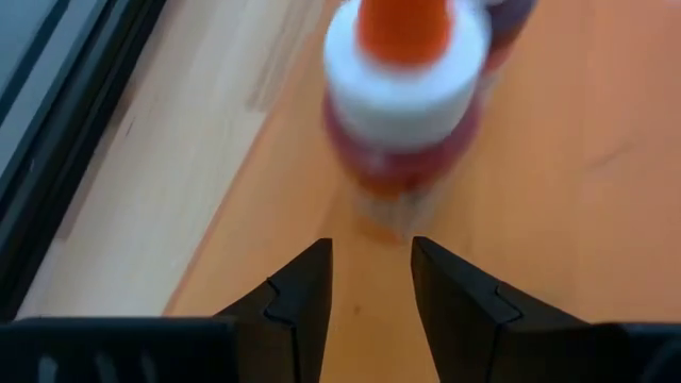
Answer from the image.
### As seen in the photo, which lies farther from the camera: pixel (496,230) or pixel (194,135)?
pixel (194,135)

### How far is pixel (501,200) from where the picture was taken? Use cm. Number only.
14.1

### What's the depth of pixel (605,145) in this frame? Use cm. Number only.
14.3

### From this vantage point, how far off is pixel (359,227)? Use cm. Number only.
14.5

